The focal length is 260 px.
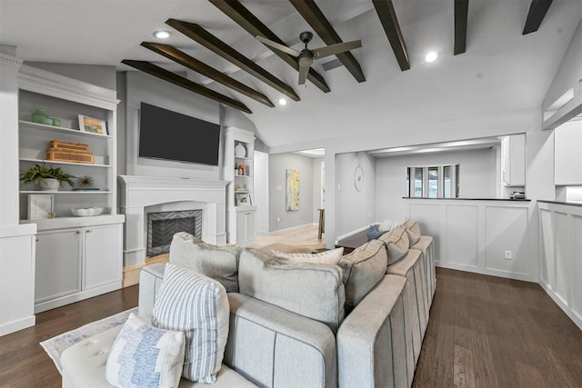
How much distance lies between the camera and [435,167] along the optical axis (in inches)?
282

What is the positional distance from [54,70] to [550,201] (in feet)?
19.1

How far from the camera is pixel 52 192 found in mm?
2625

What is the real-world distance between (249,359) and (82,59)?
3450mm

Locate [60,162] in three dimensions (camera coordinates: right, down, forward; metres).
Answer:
(-2.45, -0.34, 2.73)

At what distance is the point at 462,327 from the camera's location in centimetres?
226

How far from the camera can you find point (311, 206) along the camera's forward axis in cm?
855

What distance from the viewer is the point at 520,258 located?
3.50 metres

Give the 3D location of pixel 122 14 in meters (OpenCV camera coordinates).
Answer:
(-1.34, -1.43, 2.03)

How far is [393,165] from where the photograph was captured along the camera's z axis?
25.2ft

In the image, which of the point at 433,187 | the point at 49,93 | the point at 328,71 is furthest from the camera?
the point at 433,187

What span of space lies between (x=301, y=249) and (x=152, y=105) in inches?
128

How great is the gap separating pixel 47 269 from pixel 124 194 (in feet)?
3.80

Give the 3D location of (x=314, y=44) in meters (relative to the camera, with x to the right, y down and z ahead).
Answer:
(0.30, -1.91, 3.26)

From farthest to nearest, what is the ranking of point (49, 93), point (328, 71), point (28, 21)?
point (328, 71) > point (49, 93) > point (28, 21)

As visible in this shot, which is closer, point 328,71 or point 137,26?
point 137,26

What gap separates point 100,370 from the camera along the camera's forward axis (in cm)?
110

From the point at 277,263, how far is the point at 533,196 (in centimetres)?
390

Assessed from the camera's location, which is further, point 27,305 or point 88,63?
point 88,63

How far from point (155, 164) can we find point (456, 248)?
190 inches

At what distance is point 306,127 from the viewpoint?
5.23 meters

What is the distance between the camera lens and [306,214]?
328 inches

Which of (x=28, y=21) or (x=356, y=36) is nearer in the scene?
(x=28, y=21)
